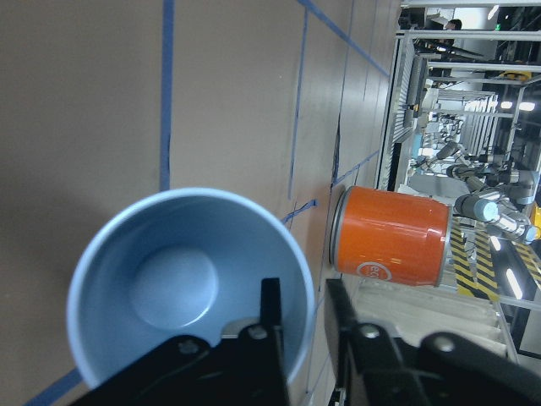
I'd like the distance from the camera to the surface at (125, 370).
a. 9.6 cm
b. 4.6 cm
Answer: a.
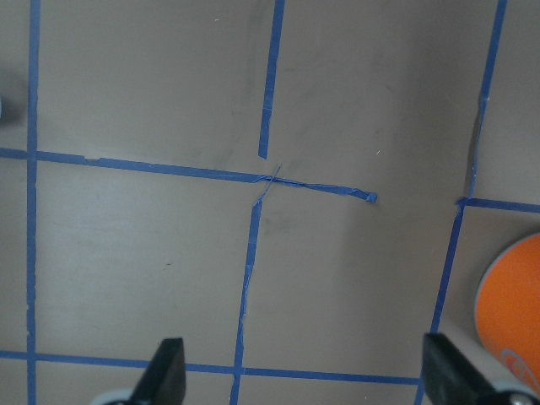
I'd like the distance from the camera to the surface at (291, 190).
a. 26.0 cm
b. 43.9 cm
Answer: b.
